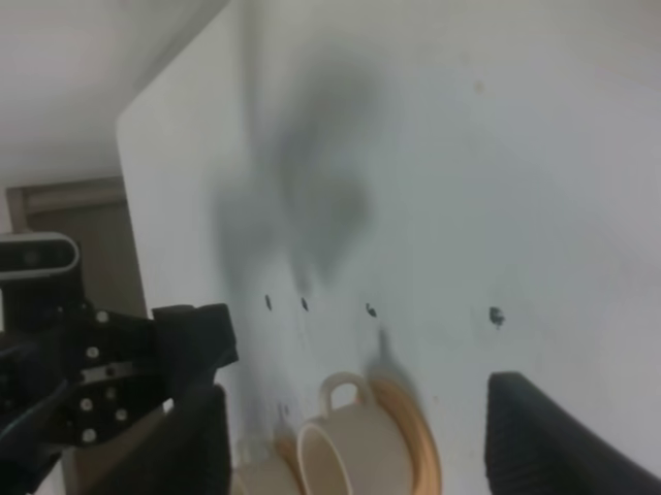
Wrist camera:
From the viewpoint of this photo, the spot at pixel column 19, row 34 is 53.8 cm away.
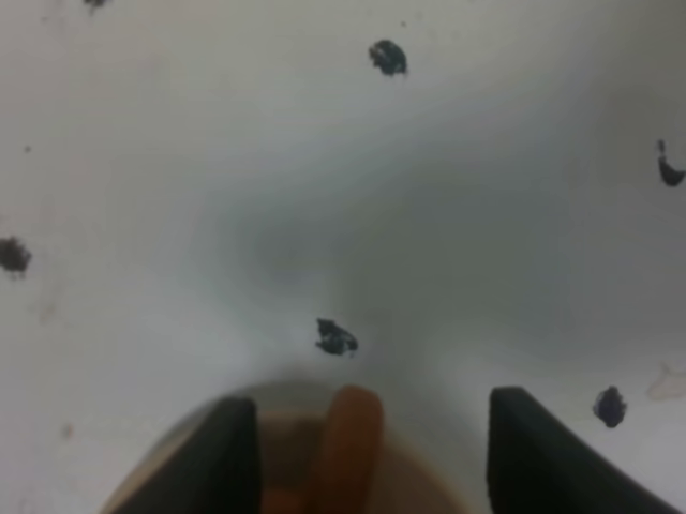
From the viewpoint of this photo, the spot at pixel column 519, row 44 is 16.1 cm away.
